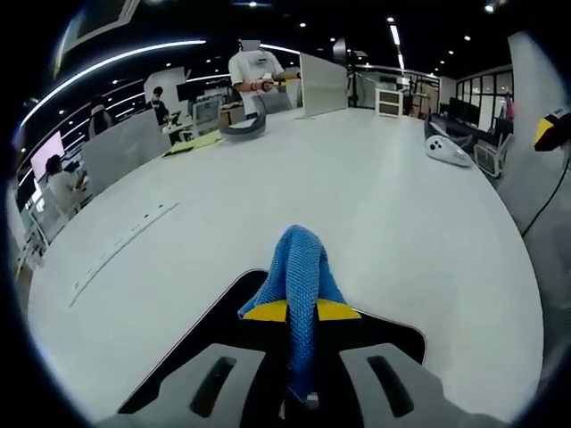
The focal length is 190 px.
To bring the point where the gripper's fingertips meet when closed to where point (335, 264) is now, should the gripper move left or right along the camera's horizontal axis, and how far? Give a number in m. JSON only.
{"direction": "right", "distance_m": 0.037}

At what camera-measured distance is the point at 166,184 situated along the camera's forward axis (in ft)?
1.170

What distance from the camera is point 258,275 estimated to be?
0.153 m

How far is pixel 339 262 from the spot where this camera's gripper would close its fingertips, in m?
0.059

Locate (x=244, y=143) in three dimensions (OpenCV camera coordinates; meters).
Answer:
(-0.164, -0.235, 0.541)

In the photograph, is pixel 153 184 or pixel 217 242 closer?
pixel 217 242

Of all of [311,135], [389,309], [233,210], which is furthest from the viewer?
[311,135]

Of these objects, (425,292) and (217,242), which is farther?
(217,242)

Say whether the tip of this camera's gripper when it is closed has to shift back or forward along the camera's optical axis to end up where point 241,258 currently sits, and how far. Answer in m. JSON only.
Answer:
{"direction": "forward", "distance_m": 0.052}

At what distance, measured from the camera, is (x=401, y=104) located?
0.914m

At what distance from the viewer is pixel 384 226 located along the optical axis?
0.649 feet

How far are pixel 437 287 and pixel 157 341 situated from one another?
0.250 metres

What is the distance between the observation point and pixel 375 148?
42.3cm

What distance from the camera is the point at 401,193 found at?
0.251 m

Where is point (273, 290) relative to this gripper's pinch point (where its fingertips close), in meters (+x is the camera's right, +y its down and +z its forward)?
(-0.012, -0.003, -0.009)

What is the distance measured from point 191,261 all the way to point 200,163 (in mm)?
353

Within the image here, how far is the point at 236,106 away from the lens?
3.914m

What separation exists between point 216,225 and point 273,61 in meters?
1.626

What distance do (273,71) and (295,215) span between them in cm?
155.7

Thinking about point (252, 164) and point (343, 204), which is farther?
point (252, 164)

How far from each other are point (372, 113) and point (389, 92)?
21.6 cm

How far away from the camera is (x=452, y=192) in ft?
0.811

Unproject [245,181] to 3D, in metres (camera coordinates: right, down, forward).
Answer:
(-0.087, -0.063, 0.312)

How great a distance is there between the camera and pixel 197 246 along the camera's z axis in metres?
0.192

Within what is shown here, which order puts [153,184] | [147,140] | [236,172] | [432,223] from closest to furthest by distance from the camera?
[432,223], [236,172], [153,184], [147,140]

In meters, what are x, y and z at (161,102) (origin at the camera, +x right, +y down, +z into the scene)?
(-2.808, -2.390, 2.585)

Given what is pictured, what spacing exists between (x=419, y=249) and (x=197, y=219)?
275 mm
